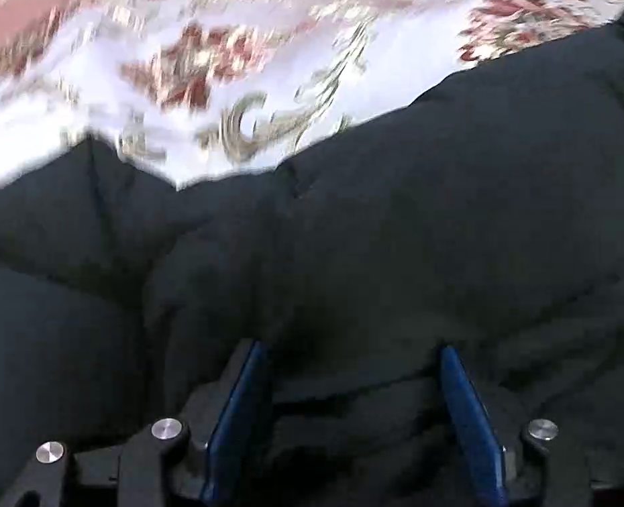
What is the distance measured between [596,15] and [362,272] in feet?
2.25

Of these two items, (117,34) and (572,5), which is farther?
(572,5)

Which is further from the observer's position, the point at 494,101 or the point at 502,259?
the point at 494,101

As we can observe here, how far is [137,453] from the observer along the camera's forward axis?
69mm

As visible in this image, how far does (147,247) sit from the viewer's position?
0.479 feet

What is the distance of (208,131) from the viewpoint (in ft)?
0.84

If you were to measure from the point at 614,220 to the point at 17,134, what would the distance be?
1.042 feet

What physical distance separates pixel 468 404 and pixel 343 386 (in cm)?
3.9

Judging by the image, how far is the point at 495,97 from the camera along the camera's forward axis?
0.462ft

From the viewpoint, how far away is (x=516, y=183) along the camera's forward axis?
0.12 meters

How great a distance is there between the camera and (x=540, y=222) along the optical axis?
119mm

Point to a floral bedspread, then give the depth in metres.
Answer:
[224, 48], 0.335 metres

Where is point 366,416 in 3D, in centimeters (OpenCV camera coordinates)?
(1.4, 4.5, 10.9)

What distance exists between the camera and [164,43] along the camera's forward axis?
344 millimetres

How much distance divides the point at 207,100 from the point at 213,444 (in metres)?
0.26

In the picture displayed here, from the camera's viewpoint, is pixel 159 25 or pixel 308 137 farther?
pixel 159 25

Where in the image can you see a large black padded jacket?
(425,216)

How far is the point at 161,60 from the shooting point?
0.33 m

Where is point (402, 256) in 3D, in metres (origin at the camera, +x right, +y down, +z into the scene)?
(0.026, 0.001, 0.119)
